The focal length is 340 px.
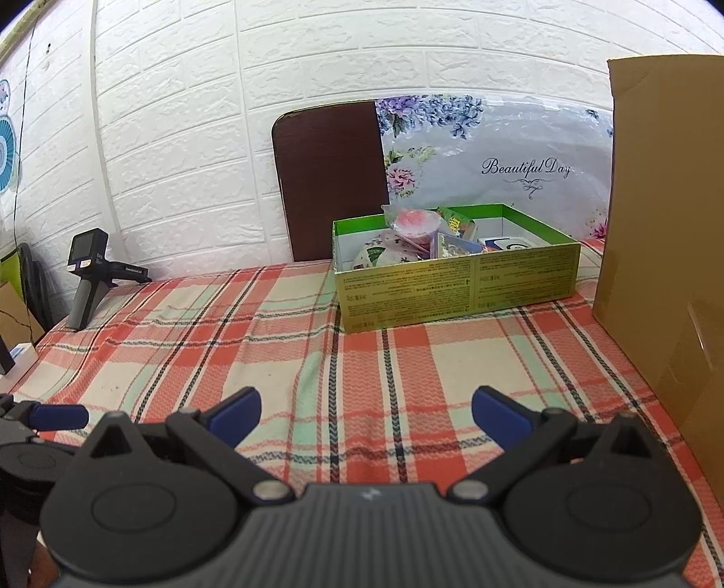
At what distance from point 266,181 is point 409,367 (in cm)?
39.8

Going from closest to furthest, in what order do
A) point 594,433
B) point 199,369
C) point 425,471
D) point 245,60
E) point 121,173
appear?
1. point 594,433
2. point 425,471
3. point 199,369
4. point 245,60
5. point 121,173

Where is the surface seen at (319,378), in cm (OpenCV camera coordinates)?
(-4.5, 5.8, 28.4)

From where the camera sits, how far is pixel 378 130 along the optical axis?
0.452 meters

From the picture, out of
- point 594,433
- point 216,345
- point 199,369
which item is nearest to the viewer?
point 594,433

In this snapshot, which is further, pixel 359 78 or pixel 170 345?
pixel 359 78

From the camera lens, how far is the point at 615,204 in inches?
9.70

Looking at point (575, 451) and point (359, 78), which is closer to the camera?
point (575, 451)

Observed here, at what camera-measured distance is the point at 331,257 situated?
549mm

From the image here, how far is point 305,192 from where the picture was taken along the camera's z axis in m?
0.500

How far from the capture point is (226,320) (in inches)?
15.43

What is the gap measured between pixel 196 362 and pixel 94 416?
13.5cm

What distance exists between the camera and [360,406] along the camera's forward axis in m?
0.249

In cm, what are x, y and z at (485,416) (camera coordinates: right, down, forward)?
(4.2, 3.9, 11.6)

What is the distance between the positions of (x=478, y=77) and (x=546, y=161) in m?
0.180

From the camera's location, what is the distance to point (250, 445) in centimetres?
22.2

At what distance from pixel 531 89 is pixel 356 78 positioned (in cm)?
29.3

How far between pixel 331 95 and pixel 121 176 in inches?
16.64

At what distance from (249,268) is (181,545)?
1.812ft

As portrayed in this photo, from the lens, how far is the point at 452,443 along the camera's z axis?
0.211 metres

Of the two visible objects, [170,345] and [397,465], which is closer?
[397,465]

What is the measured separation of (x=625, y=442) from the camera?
67mm

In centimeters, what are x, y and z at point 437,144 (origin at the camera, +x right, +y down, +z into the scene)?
(10.1, -25.4, 46.0)
